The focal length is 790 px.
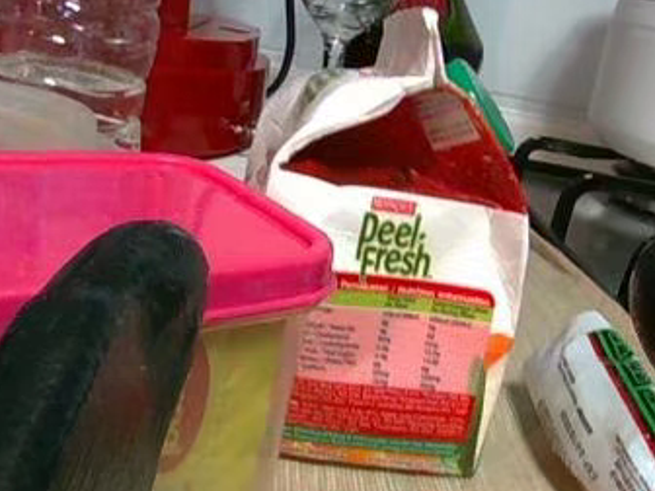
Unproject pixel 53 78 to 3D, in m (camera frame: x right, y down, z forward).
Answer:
(-0.097, -0.059, 0.279)

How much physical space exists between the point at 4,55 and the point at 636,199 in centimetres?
35.5

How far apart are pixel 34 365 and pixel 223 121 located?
40.8cm

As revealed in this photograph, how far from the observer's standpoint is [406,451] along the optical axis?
0.612 ft

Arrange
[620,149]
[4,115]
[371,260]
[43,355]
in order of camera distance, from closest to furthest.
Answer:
[43,355]
[371,260]
[4,115]
[620,149]

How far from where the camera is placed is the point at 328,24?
0.49 metres

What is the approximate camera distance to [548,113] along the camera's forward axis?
2.055ft

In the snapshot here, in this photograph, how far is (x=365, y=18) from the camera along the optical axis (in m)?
0.49

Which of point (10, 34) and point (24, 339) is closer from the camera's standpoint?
point (24, 339)

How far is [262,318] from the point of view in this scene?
13.1 centimetres

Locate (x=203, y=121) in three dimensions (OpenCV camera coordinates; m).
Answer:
(-0.071, -0.071, 0.450)

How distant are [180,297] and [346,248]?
0.09 m

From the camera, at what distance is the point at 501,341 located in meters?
0.18

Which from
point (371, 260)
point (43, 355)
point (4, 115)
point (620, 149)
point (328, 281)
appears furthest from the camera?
point (620, 149)

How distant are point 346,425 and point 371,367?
0.050 feet

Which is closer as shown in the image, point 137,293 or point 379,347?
point 137,293

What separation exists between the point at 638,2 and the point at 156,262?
44.1 cm

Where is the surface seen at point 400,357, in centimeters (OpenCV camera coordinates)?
(1.7, 2.6, 18.1)

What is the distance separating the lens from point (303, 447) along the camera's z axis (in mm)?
185

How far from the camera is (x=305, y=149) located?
6.86 inches

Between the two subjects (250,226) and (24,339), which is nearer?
(24,339)

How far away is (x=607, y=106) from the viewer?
0.48 metres

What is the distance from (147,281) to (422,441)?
0.12 metres
